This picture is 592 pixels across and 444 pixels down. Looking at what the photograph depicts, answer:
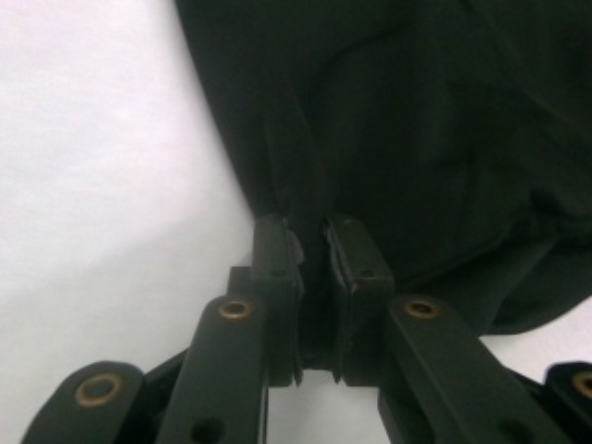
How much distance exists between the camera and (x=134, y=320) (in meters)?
0.098

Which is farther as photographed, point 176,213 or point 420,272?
point 420,272

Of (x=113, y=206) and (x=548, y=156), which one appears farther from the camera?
(x=548, y=156)

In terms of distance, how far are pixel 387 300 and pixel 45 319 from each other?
3.05 inches

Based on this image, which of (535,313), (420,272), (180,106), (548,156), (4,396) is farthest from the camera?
(548,156)

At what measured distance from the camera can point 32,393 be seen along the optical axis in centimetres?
8.4

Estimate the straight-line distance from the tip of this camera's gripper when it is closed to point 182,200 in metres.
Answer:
0.037

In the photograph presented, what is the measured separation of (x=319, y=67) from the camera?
138mm

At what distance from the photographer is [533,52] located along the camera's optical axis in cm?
20.2

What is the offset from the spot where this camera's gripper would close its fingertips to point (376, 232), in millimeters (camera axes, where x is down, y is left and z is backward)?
(-3, -24, -18)

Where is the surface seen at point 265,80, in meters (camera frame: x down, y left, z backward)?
(-0.041, 0.009, -0.115)

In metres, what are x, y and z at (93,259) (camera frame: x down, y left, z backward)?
(0.010, 0.052, -0.098)

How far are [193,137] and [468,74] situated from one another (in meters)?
0.137

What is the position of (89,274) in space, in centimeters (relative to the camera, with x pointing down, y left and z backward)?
(1.3, 5.2, -9.7)

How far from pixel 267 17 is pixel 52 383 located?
0.399 ft

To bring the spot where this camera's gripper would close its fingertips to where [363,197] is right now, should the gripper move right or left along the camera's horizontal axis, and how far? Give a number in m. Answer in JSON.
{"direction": "right", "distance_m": 0.020}

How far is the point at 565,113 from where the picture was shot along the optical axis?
0.642ft

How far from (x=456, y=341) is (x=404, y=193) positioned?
8.4 cm

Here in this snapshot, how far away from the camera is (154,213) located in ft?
0.356

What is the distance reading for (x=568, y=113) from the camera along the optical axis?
19.7cm

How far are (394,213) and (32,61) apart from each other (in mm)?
120

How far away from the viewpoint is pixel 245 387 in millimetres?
54

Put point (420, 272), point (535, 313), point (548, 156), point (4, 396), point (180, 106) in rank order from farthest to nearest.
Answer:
point (548, 156)
point (535, 313)
point (420, 272)
point (180, 106)
point (4, 396)

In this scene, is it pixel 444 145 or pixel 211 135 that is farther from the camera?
pixel 444 145

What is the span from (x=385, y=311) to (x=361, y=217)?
56 millimetres

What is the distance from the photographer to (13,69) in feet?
0.342

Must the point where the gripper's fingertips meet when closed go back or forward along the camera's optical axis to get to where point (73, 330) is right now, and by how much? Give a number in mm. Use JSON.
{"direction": "back", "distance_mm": 22}
